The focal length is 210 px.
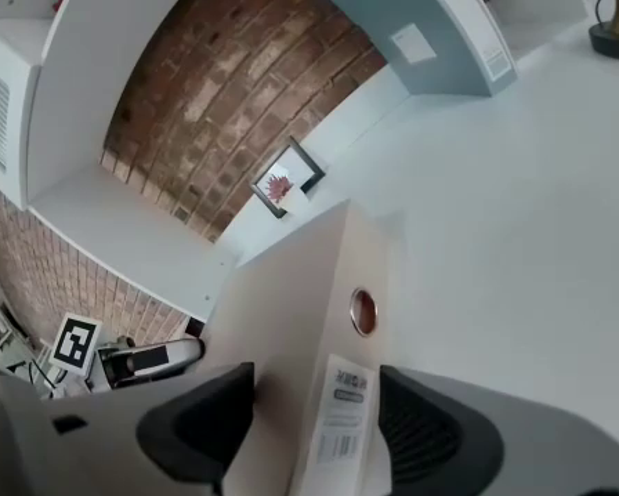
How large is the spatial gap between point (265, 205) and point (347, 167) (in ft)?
0.703

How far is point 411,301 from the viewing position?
0.142 m

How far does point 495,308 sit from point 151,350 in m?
0.285

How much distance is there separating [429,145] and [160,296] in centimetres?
54.3

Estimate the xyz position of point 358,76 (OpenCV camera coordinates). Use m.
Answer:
(0.111, -0.406, 0.415)

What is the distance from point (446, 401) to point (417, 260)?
128 mm

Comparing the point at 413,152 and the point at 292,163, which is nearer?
the point at 413,152

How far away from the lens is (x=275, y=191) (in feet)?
1.284

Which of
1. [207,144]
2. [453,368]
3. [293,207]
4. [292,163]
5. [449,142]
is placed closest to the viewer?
[453,368]

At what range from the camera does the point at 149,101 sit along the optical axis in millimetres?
413

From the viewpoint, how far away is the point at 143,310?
92.1cm

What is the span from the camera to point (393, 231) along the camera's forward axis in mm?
201

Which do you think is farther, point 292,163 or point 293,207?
point 292,163

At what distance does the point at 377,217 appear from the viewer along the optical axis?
0.232m

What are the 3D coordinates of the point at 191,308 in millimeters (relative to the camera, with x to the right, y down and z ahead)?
(-266, 133, 422)

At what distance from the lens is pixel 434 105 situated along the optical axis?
0.901ft

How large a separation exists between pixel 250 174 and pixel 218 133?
13.7 centimetres

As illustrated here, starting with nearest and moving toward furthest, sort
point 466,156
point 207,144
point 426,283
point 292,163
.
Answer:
point 426,283
point 466,156
point 292,163
point 207,144

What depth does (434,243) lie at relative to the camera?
0.156 meters

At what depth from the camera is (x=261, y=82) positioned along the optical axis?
42.1cm

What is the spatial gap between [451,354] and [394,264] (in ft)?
0.296

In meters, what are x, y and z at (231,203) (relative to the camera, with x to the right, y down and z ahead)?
(-0.234, -0.134, 0.606)

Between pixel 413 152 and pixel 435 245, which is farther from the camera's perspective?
pixel 413 152
